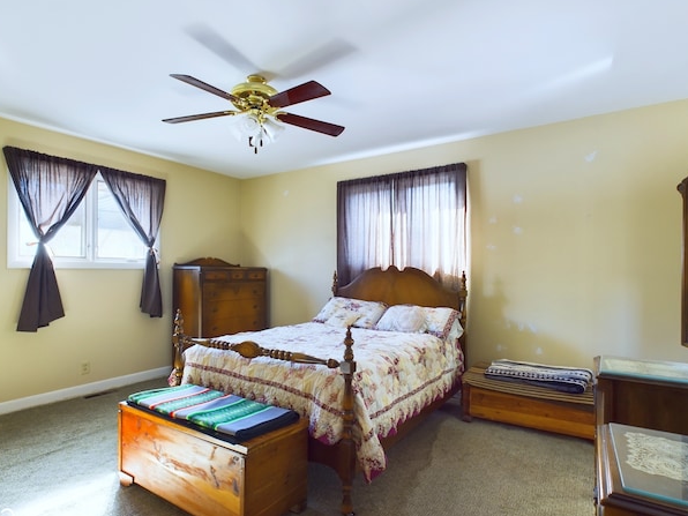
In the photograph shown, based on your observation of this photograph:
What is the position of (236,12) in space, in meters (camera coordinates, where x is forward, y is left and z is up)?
(1.94, 0.54, 1.23)

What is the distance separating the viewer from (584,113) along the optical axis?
10.6ft

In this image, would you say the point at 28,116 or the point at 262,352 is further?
the point at 28,116

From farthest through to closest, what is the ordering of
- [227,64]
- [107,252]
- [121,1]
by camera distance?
1. [107,252]
2. [227,64]
3. [121,1]

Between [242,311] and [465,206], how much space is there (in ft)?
9.33

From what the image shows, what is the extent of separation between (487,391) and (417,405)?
2.45ft

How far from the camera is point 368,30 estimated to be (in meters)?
2.10

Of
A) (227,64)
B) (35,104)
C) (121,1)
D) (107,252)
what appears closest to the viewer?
(121,1)

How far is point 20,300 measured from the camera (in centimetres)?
334

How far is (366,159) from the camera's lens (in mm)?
4497

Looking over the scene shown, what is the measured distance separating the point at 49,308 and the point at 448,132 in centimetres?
402

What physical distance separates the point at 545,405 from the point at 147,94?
3.76 m

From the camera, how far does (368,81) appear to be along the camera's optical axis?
105 inches

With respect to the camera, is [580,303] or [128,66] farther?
[580,303]

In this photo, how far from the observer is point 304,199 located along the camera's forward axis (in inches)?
195

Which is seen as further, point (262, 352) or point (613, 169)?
point (613, 169)

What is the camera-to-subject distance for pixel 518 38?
2196 millimetres

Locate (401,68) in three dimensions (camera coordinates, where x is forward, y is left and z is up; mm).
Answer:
(2507, -365, 1215)

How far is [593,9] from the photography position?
1.96 metres

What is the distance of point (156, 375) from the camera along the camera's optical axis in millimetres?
4367

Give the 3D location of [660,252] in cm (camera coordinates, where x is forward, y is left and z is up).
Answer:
(299, -240, 4)

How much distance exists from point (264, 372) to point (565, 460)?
2061mm

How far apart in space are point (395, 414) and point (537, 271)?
6.34ft
